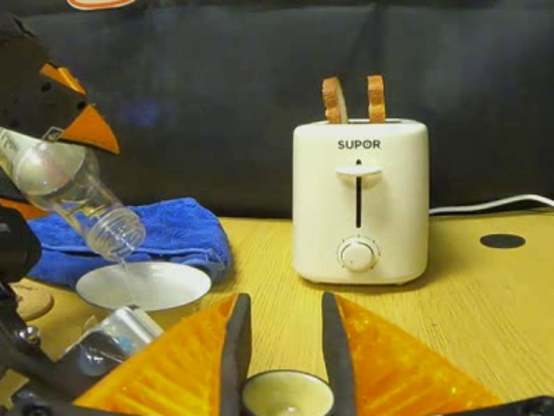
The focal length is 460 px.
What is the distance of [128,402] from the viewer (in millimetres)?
91

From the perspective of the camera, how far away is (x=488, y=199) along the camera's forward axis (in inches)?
24.18

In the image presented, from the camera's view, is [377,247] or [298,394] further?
[377,247]

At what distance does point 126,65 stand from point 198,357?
60.4 centimetres

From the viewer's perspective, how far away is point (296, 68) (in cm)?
58.2

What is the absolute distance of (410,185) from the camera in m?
0.379

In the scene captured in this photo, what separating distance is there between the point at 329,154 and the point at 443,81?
0.280 meters

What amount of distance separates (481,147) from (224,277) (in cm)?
39.8

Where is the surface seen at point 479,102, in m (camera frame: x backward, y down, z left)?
(-0.551, -0.153, -0.279)

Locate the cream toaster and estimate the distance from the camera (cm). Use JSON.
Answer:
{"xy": [360, 200], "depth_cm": 38.9}

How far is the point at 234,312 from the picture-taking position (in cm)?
14.5

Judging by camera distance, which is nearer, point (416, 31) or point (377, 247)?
point (377, 247)

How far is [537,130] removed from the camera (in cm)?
55.2

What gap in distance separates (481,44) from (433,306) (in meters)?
0.403

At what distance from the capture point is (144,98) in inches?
24.73

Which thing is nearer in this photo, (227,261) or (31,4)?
(227,261)

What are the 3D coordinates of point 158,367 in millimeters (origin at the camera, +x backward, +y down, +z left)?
(-109, 49, 30)

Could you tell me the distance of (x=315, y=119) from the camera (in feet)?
1.996
